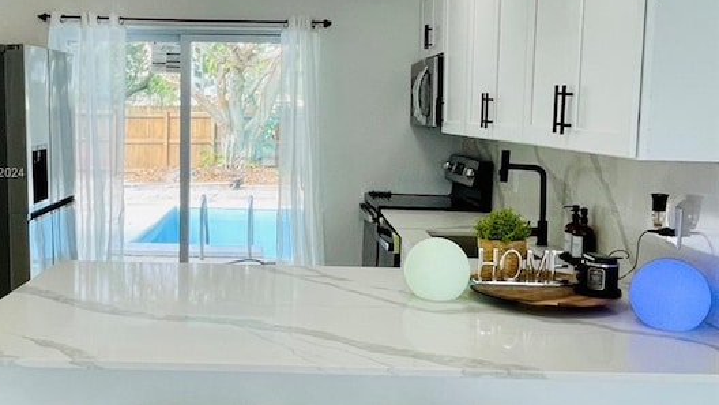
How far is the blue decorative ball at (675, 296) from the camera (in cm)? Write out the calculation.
Endpoints: (628, 296), (711, 296)
Real size ≈ 21.2 cm
Size in pixels = 711 - 628 = 83 px
Focal length ≈ 720 px
Distance = focal length × real size / size in pixels = 720 × 21.2 / 83 = 183.9 cm
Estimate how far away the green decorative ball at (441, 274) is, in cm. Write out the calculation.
Endpoints: (402, 270), (470, 270)
Real size ≈ 19.6 cm
Size in pixels = 470 - 402 = 68 px
Distance = focal length × real size / size in pixels = 720 × 19.6 / 68 = 207.5 cm
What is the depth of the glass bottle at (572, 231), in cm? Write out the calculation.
Endpoints: (574, 204), (574, 257)
Real size ≈ 20.0 cm
Size in pixels = 257 - 204 = 53 px
Distance = focal length × real size / size in pixels = 720 × 20.0 / 53 = 271.7 cm
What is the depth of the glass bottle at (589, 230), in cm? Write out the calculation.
Endpoints: (583, 206), (591, 254)
Real size ≈ 18.2 cm
Size in pixels = √((591 - 583)² + (254 - 206)²) = 49 px
Distance = focal length × real size / size in pixels = 720 × 18.2 / 49 = 267.4 cm
